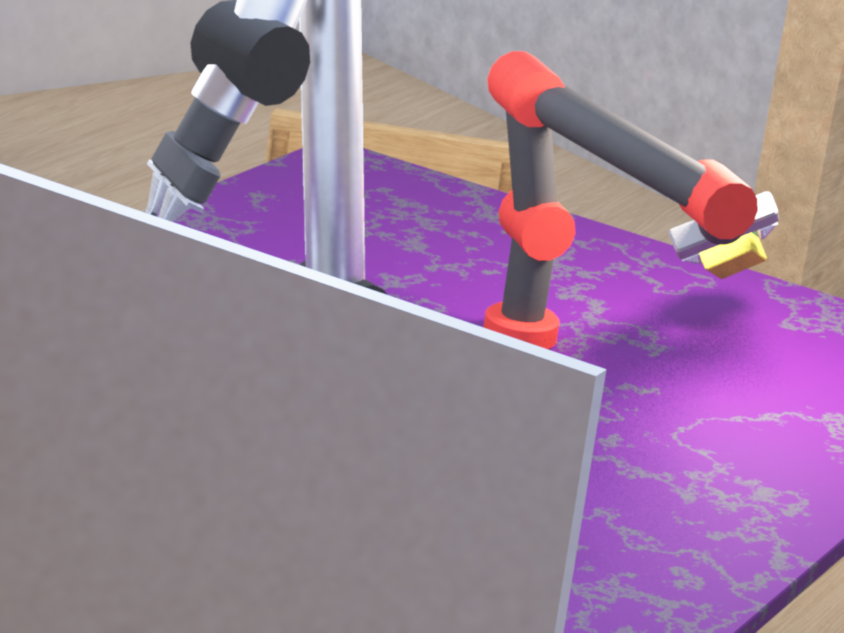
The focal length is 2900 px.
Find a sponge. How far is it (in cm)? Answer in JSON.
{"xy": [733, 256], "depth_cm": 381.6}
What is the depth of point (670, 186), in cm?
354.4
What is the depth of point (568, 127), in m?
3.60
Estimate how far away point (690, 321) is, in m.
3.92
